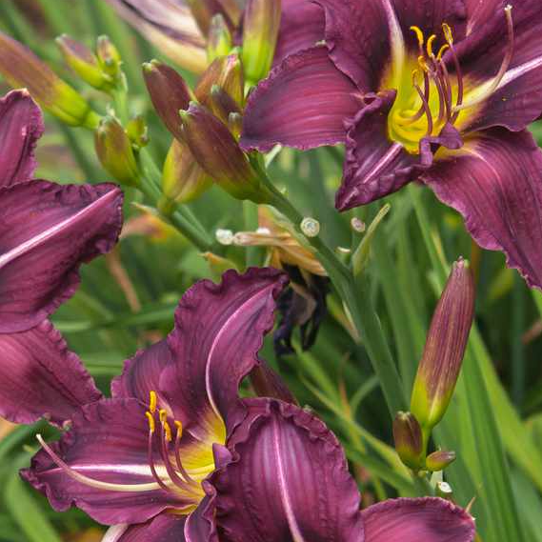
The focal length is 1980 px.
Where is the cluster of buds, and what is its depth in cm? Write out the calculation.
Pixel: (437, 373)
Endpoints: (411, 468), (466, 265)
Size in pixels = √((466 - 411)² + (468 - 265)²) = 210 px
Real size ≈ 6.5 cm
Distance = focal length · real size / size in pixels = 1980 · 6.5 / 210 = 61.3 cm
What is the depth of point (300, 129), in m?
0.618
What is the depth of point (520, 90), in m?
0.623
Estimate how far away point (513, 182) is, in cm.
61.1
